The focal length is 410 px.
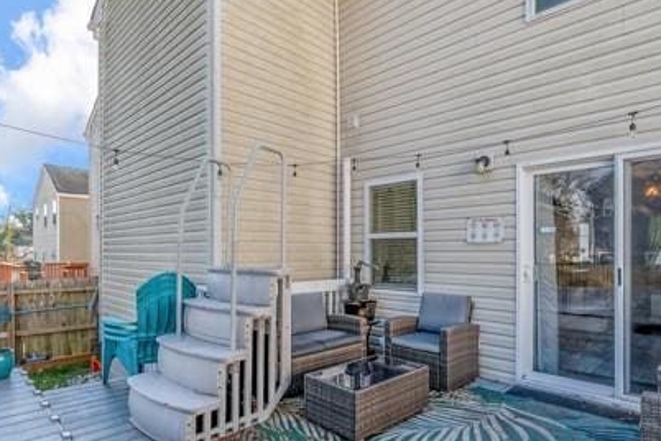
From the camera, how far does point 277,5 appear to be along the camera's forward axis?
18.7 feet

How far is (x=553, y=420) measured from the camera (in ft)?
11.3

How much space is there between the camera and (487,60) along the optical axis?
4880 millimetres

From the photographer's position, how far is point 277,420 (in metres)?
3.39

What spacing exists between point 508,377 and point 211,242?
3624 mm

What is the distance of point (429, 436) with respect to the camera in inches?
122

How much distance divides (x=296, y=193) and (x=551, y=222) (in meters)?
3.10

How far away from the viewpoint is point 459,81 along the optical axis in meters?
5.08

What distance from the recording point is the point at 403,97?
222 inches

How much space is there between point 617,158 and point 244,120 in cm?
392

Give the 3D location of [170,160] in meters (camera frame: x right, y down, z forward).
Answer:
(-2.18, -0.79, 5.61)

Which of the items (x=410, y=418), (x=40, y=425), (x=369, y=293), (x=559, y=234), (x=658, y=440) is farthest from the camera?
(x=369, y=293)

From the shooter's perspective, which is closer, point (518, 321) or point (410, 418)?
point (410, 418)

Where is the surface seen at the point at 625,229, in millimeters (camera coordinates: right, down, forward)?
(2683, 100, 3860)

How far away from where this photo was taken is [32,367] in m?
6.99

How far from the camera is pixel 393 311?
218 inches

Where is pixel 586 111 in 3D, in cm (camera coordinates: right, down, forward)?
(244, -103, 415)

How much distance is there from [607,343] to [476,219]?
1760mm

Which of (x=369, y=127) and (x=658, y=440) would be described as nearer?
(x=658, y=440)

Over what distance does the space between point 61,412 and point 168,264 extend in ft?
7.63

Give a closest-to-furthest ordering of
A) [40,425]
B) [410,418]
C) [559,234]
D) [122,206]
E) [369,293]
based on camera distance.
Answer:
1. [40,425]
2. [410,418]
3. [559,234]
4. [369,293]
5. [122,206]

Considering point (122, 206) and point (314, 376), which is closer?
point (314, 376)

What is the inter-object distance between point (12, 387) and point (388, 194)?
4.75 meters
